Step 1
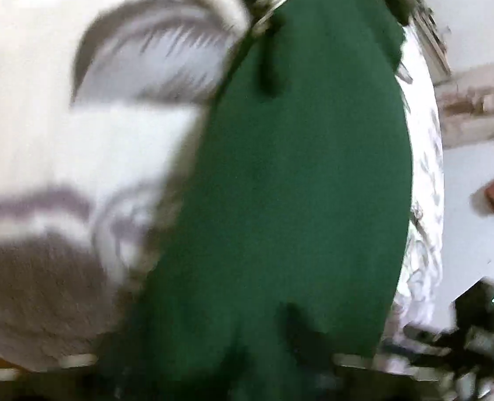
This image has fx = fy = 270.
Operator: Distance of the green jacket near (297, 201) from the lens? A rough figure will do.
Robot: Roughly 19 cm.
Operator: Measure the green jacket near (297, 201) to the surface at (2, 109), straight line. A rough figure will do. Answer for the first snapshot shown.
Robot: Around 23 cm.
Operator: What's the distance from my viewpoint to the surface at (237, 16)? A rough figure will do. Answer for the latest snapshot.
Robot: That's 25 cm.
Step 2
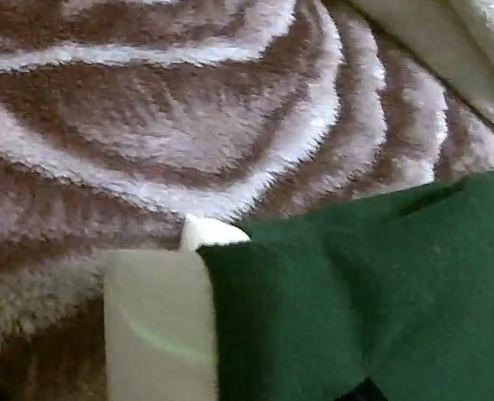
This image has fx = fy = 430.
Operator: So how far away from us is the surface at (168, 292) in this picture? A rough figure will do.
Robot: The camera is 9 cm from the surface at (168, 292).
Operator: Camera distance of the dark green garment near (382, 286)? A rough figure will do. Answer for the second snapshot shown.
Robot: Maybe 11 cm.
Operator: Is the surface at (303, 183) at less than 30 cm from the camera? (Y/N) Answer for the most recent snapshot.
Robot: Y
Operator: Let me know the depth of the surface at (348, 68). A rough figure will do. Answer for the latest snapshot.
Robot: Estimated at 20 cm.
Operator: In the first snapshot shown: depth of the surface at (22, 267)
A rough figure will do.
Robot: 13 cm or so.
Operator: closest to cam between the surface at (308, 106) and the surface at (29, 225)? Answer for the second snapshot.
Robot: That would be the surface at (29, 225).
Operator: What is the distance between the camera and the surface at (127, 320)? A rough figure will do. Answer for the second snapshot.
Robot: I'd say 9 cm.
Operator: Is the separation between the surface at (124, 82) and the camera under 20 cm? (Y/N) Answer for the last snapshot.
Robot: Y
